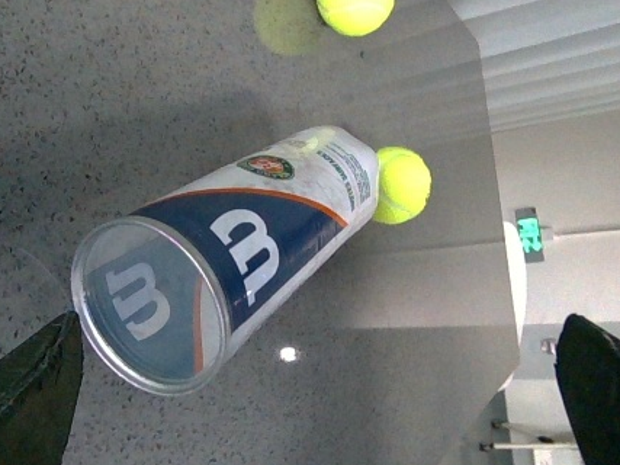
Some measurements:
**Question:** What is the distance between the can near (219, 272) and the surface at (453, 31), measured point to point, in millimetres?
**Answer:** 960 mm.

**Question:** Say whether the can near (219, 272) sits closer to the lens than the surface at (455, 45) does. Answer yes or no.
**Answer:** Yes.

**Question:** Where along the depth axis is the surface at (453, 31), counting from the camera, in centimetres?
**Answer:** 103.1 cm.

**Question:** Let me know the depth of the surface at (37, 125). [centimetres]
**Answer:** 22.7 cm.

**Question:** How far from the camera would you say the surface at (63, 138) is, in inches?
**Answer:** 9.4 in.

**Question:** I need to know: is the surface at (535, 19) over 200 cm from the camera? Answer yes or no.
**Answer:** No.

